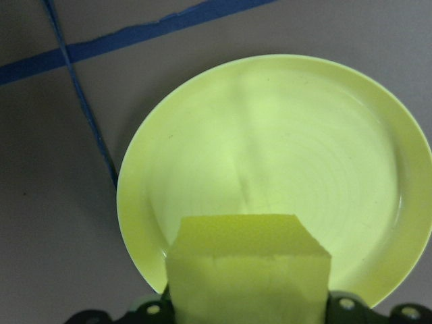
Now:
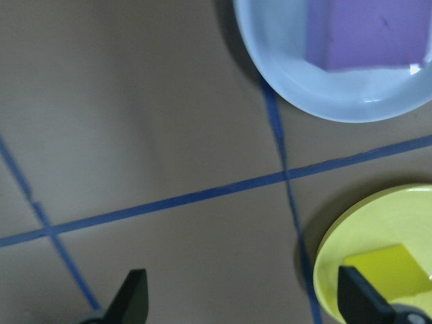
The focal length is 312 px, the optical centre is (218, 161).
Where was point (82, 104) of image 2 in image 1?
out of view
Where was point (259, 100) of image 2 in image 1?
out of view
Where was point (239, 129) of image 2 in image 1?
out of view
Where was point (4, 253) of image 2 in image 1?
out of view
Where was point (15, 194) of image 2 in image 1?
out of view
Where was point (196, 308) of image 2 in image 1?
out of view
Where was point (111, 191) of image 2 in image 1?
out of view
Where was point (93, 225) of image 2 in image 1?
out of view
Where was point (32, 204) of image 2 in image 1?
out of view
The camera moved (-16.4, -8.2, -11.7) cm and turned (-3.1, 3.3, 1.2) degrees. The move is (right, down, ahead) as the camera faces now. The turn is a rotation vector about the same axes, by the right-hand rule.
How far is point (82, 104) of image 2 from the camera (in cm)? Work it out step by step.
In image 1: out of view, so can't triangulate
Estimated depth ~ 26.6 cm
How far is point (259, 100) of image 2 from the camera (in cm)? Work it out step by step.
In image 1: out of view, so can't triangulate
Estimated depth ~ 26.5 cm
